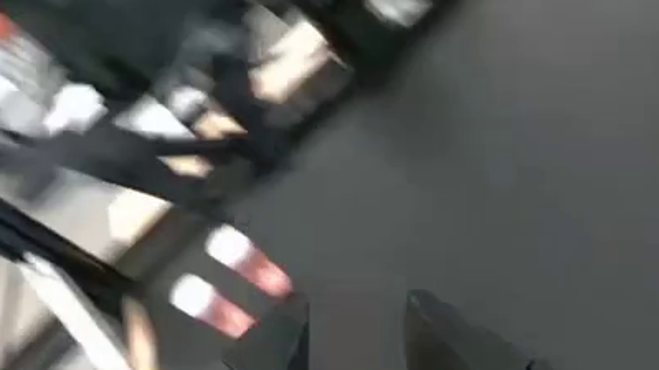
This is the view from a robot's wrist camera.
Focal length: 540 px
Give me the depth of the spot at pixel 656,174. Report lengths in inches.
12.0
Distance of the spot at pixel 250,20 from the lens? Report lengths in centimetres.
29.3
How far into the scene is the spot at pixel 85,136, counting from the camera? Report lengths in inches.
9.4
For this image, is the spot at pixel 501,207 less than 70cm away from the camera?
Yes
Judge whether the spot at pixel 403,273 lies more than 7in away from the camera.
Yes
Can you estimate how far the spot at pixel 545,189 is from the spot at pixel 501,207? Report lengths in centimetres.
2.9
